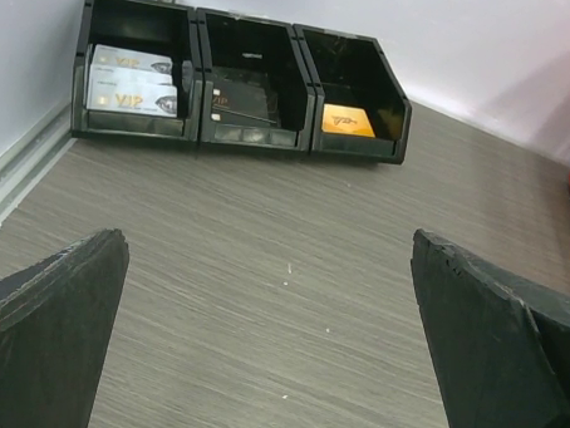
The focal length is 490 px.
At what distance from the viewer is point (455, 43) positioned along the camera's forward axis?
2.233 feet

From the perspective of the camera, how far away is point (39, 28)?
0.47m

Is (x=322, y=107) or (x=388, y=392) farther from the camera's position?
(x=322, y=107)

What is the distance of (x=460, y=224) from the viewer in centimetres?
57.6

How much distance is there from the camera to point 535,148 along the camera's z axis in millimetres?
744

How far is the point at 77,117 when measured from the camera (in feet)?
1.48

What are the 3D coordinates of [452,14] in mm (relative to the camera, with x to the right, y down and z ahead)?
(228, -271, 653)

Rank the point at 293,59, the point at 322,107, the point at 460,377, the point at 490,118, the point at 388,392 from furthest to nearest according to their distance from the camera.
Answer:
1. the point at 490,118
2. the point at 293,59
3. the point at 322,107
4. the point at 388,392
5. the point at 460,377

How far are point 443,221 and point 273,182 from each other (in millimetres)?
204

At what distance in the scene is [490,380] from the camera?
100mm

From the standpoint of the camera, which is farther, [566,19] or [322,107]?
[566,19]

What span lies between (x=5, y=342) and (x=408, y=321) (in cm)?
42.2

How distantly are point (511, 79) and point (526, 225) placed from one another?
225mm

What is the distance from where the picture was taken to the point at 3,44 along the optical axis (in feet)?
1.39

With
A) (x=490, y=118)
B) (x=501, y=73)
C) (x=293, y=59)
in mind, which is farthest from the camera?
(x=490, y=118)

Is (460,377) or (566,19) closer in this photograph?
(460,377)

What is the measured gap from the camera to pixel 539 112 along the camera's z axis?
719mm

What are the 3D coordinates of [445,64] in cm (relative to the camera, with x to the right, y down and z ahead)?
(23.2, -21.7, 70.4)

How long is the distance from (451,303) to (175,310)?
12.50 inches

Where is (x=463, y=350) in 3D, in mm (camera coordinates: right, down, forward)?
(40, 30, 112)

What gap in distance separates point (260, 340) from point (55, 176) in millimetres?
239

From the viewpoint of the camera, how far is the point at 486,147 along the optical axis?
2.286ft

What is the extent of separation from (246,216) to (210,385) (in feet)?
0.56
